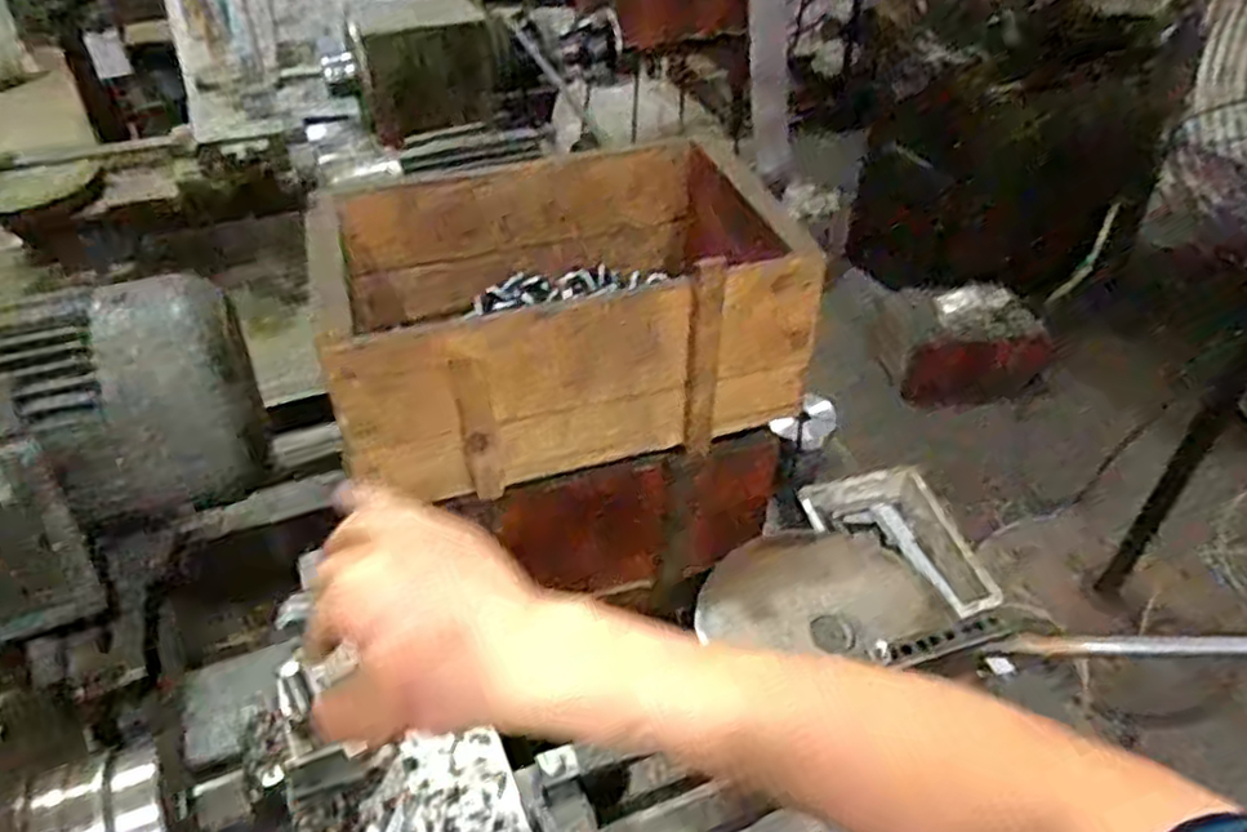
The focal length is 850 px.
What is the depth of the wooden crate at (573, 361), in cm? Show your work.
Edge pixels: (319, 358), (825, 281)
Actual span ~ 42.1 cm
Apparent span = sqrt((825 - 319)**2 + (358 - 281)**2) = 512 px
Distance = focal length * actual span / apparent span = 850 * 42.1 / 512 = 69.9 cm
